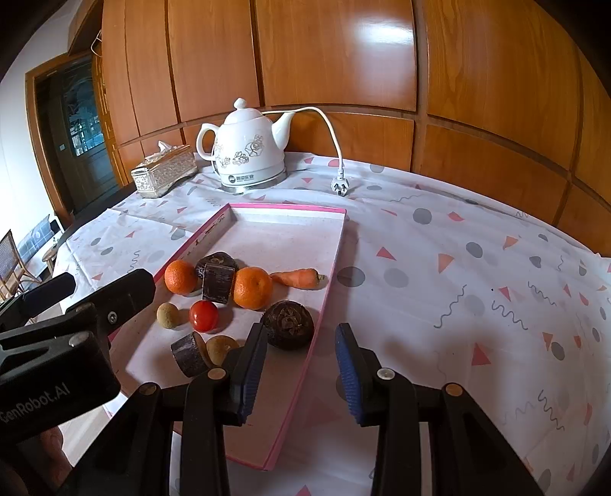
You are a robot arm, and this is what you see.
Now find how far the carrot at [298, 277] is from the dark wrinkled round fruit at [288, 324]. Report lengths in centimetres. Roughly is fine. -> Approx. 6cm.
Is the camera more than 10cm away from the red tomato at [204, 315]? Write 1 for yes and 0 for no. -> 1
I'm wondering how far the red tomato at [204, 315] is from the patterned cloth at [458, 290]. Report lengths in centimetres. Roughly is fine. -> Approx. 28cm.
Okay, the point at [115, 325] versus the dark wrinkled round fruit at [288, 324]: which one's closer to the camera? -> The point at [115, 325].
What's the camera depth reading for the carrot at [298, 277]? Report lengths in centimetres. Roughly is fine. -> Approx. 23cm.
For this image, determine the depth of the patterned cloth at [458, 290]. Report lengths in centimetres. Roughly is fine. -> Approx. 23cm.
